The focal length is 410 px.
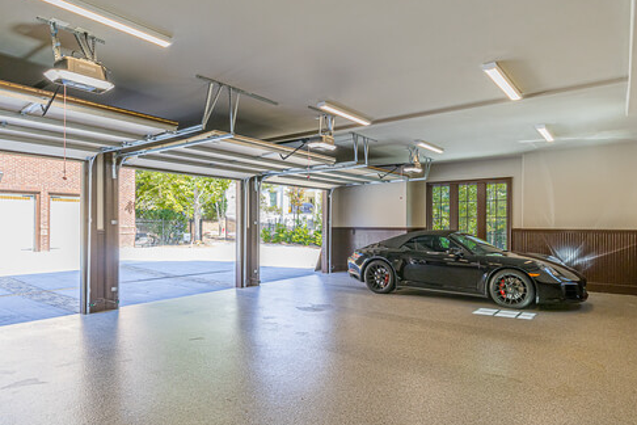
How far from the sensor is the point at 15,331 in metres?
4.98

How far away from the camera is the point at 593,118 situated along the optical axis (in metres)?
6.29

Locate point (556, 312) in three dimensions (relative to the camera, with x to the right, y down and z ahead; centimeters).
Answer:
(340, 144, 579)

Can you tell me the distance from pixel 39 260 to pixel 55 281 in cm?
295

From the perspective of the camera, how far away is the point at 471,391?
3072 mm

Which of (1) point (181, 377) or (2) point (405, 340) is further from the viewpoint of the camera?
(2) point (405, 340)

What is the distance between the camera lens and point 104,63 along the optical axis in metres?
4.27

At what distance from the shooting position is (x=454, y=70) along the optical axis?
4.42 meters

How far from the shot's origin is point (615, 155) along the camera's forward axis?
7860 millimetres

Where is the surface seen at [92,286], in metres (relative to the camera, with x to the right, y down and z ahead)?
(-3.36, 1.11, 6.07)

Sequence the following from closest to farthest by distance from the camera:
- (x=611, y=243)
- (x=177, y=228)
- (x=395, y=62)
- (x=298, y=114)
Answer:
(x=395, y=62), (x=298, y=114), (x=611, y=243), (x=177, y=228)

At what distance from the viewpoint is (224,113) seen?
6295 millimetres

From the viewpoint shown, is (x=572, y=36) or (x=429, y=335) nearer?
(x=572, y=36)

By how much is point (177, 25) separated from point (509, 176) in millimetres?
8591

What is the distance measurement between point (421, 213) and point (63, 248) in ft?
39.6

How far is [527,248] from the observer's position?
8.83 metres

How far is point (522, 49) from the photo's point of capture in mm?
3900

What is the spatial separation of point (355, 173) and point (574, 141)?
168 inches

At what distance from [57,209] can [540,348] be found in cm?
1520

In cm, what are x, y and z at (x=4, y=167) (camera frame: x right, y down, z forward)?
(-981, -140, 1287)

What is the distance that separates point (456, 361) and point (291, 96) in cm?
368

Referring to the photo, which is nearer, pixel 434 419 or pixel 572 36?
pixel 434 419

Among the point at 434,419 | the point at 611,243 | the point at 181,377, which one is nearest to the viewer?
the point at 434,419
